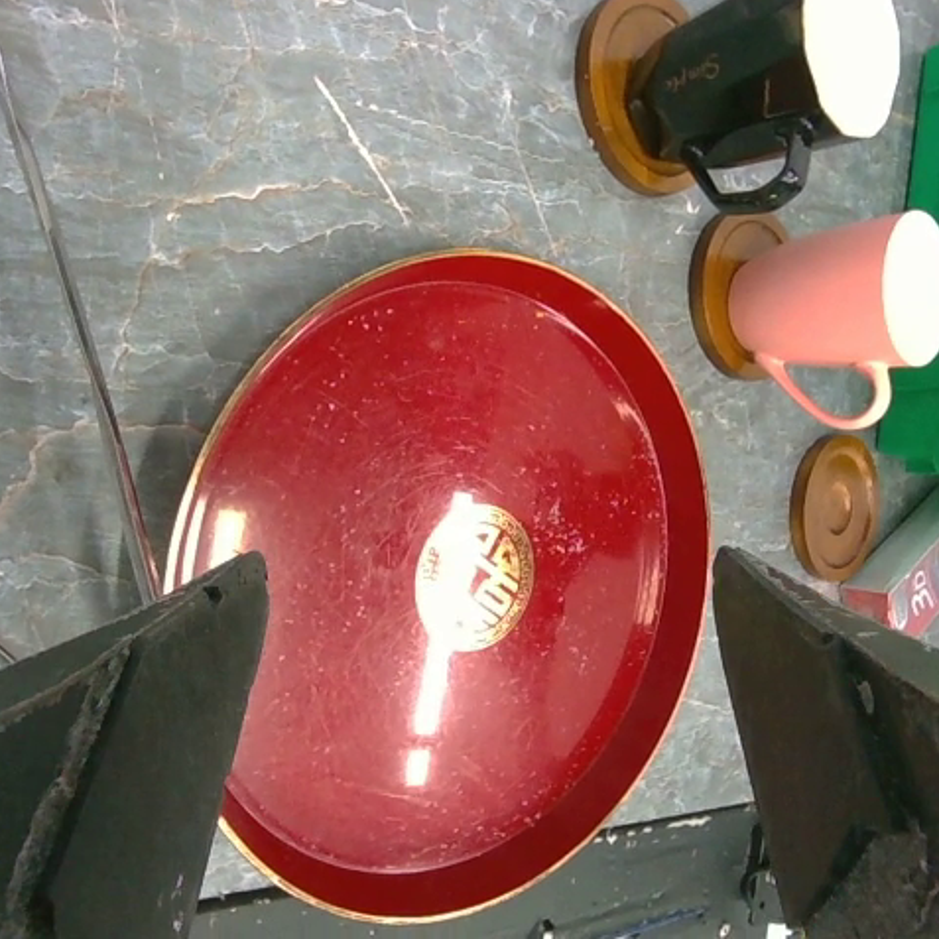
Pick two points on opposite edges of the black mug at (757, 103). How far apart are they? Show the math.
Actual size ≈ 12.6 cm
Endpoints: (628, 103), (890, 103)
Apparent size = 890 - 628 = 262 px
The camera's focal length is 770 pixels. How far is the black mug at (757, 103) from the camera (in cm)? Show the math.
Depth = focal length × actual size / apparent size = 770 × 12.6 / 262 = 37.0 cm
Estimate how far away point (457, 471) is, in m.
0.362
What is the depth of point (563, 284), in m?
0.369
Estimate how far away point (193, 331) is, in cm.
28.9
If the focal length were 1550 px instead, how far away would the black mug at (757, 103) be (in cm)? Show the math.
Depth = focal length × actual size / apparent size = 1550 × 12.6 / 262 = 74.5 cm
